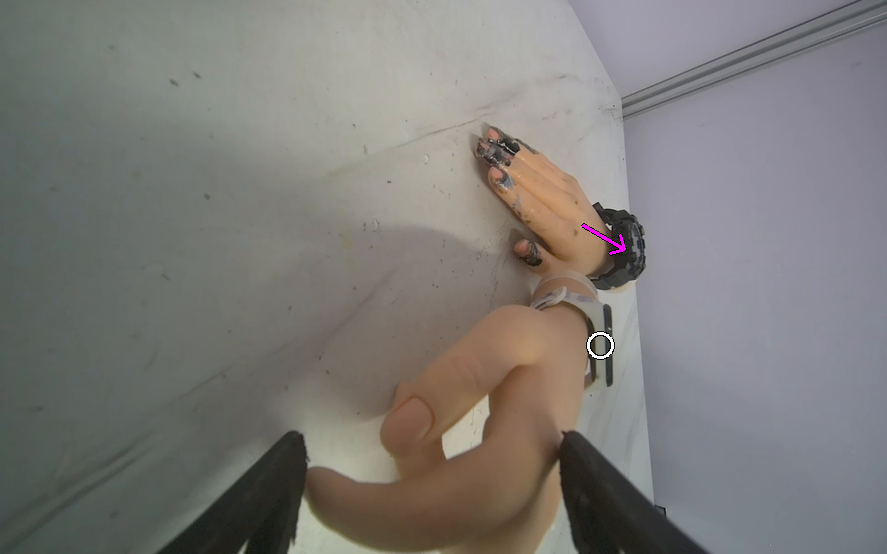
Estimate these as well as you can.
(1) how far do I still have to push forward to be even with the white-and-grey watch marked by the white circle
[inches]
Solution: 2.8
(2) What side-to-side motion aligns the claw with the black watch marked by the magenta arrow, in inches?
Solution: right: 6.5
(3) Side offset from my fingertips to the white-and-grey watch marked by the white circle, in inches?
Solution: right: 3.5
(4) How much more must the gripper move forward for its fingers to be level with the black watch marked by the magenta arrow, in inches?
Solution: 7.6
